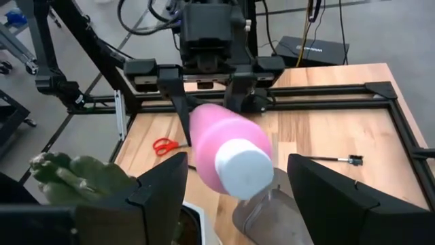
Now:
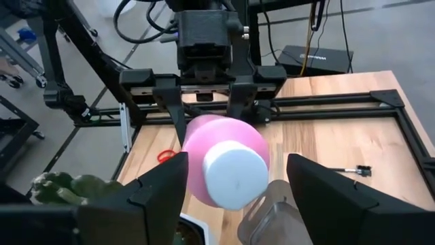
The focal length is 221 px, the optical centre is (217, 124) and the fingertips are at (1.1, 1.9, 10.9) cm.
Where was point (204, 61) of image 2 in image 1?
[206, 52]
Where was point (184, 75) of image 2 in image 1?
[186, 65]
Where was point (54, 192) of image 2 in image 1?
[52, 172]
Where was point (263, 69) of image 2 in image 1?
[262, 60]
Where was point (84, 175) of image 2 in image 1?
[83, 157]
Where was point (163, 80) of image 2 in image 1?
[166, 70]
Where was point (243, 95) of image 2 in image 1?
[244, 86]
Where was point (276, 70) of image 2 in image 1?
[275, 61]
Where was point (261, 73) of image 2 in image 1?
[260, 64]
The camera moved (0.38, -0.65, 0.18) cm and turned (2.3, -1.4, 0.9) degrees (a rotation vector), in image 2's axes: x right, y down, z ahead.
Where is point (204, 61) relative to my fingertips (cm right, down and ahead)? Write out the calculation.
Same point in image 1: (206, 52)
Lens distortion: small
Without the rotation = (206, 52) rotated by (-2.3, 1.4, -0.9) degrees = (210, 62)
Shift in x = 210 - 204 = 6 px, too small to triangulate
Depth ≈ 23.4 cm
Right of the camera = (x - centre x) · depth / focal length = (204 - 217) · 23.4 / 221 = -1.4 cm
Down from the camera = (y - centre y) · depth / focal length = (61 - 124) · 23.4 / 221 = -6.7 cm
From the fingertips = (right, down, depth) - fingertips = (-1.4, -6.7, 23.4) - (1.1, 1.9, 10.9) = (-2.5, -8.6, 12.5) cm
Between the fingers? no
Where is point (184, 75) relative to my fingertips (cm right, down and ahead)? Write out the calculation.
Same point in image 1: (186, 65)
Lens distortion: small
Without the rotation = (186, 65) rotated by (-2.3, 1.4, -0.9) degrees = (191, 75)
Shift in x = 191 - 184 = 7 px, too small to triangulate
Depth ≈ 24.7 cm
Right of the camera = (x - centre x) · depth / focal length = (184 - 217) · 24.7 / 221 = -3.7 cm
Down from the camera = (y - centre y) · depth / focal length = (75 - 124) · 24.7 / 221 = -5.5 cm
From the fingertips = (right, down, depth) - fingertips = (-3.7, -5.5, 24.7) - (1.1, 1.9, 10.9) = (-4.8, -7.4, 13.8) cm
Between the fingers? no
